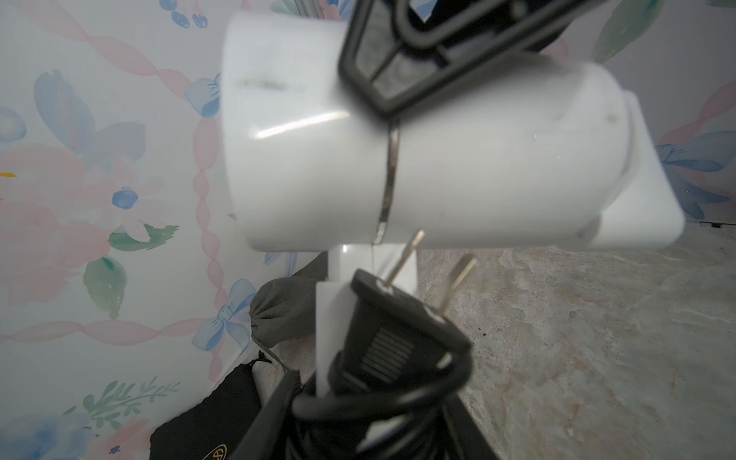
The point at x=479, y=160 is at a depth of 67 mm.
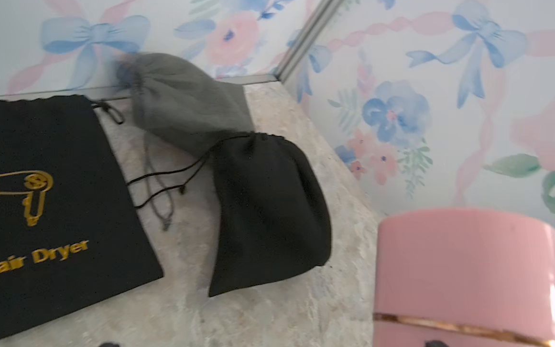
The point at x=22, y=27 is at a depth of 356 mm.
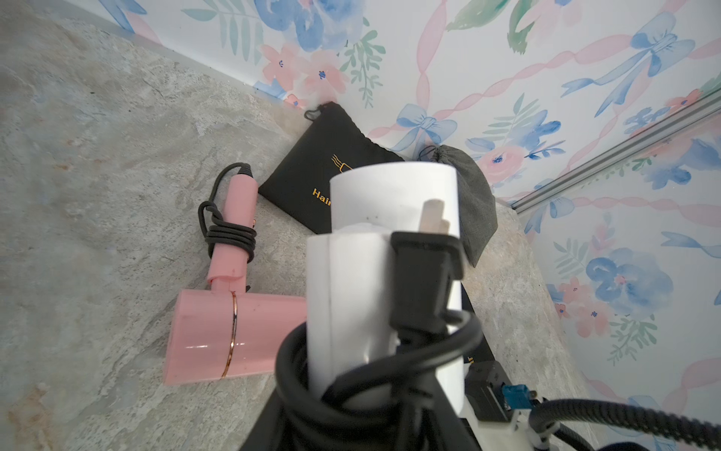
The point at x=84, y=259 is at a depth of 218 mm.
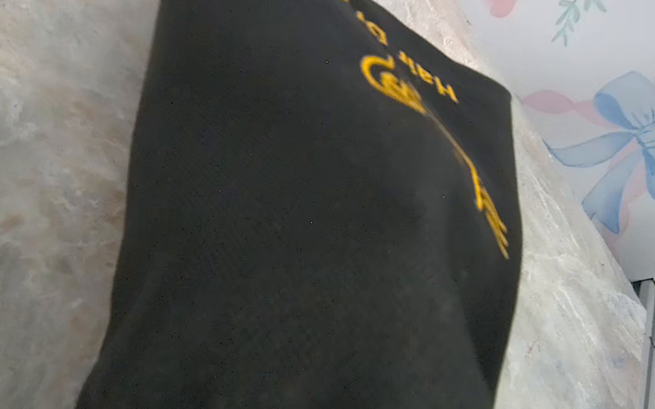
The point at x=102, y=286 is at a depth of 154 mm.
